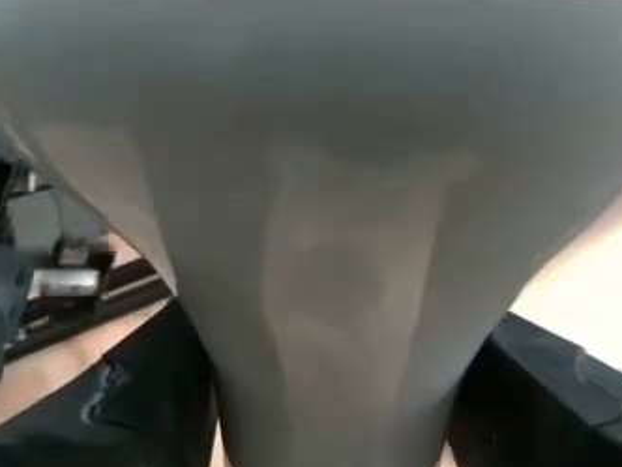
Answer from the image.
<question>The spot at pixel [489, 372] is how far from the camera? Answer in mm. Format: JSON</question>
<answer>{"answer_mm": 81}</answer>
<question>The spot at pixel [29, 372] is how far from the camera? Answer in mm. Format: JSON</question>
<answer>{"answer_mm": 634}</answer>
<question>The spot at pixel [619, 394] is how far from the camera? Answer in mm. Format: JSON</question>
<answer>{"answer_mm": 68}</answer>
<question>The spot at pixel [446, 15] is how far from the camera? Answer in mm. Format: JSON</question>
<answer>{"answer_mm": 46}</answer>
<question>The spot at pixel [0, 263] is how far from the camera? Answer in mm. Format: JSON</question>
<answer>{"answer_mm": 324}</answer>
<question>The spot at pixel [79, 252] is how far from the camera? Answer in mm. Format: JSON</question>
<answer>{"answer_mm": 374}</answer>
